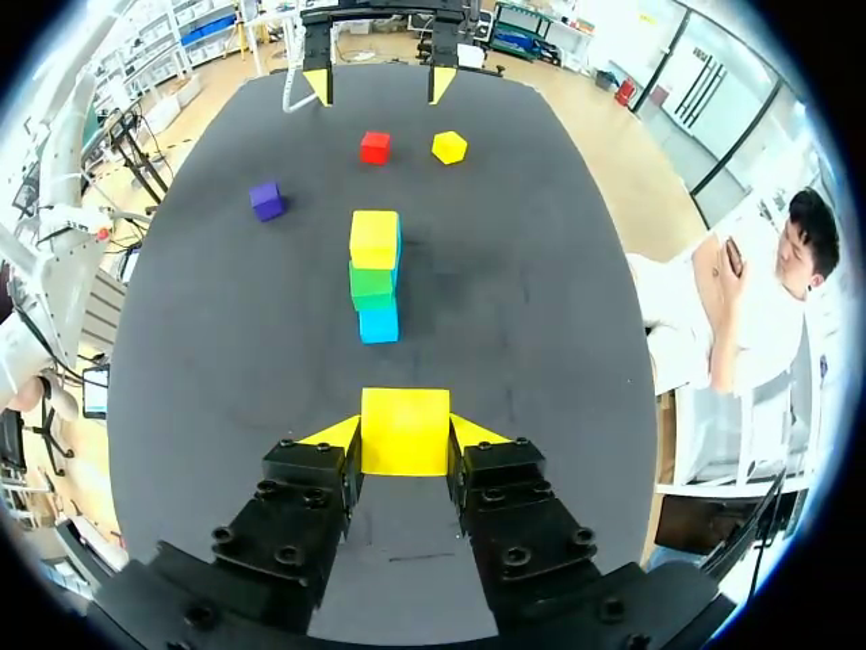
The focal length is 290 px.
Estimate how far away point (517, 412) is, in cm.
23.6
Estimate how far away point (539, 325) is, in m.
0.267
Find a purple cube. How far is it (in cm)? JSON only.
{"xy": [265, 199], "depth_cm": 25.6}
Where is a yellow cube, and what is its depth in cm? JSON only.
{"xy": [449, 148], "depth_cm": 30.9}
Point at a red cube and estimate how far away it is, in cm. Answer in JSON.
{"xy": [376, 142], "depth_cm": 29.8}
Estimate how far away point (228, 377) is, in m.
0.220
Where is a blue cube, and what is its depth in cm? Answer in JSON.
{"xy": [380, 328], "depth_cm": 22.9}
